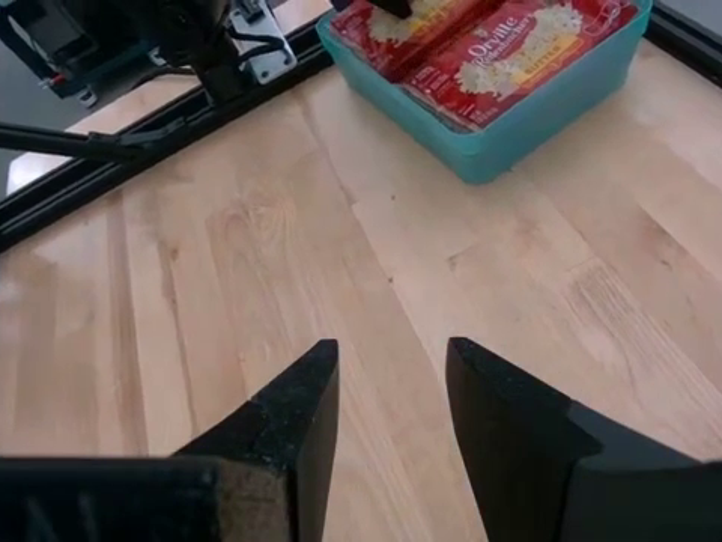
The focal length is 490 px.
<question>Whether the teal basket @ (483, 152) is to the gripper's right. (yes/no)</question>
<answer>Yes</answer>
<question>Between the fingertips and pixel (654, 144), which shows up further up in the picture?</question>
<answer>Pixel (654, 144)</answer>
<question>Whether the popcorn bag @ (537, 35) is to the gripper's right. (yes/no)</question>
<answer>Yes</answer>
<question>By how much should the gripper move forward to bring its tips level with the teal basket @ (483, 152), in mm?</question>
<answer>288 mm</answer>
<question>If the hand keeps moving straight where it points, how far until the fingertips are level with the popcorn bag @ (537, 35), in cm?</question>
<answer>34.4 cm</answer>
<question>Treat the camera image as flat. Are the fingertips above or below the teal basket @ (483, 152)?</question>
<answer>Below</answer>
